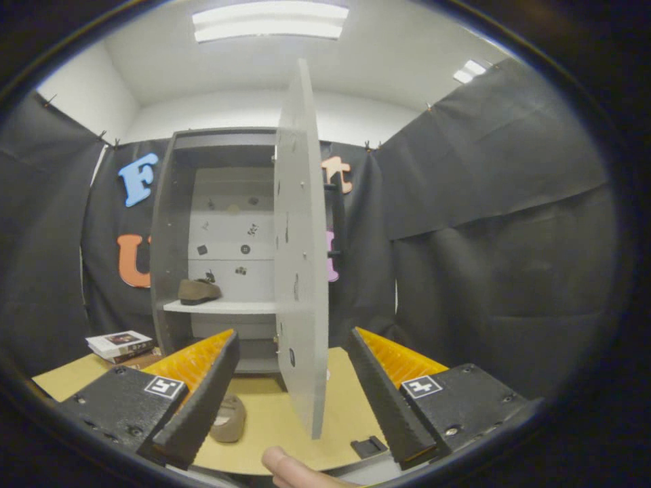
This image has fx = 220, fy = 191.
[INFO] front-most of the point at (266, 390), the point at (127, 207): point at (266, 390)
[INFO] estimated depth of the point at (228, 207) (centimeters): 83.5
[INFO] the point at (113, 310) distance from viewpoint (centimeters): 69.2
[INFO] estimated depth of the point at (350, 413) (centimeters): 42.5
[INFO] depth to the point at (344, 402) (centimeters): 48.9
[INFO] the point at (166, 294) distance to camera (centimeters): 52.0
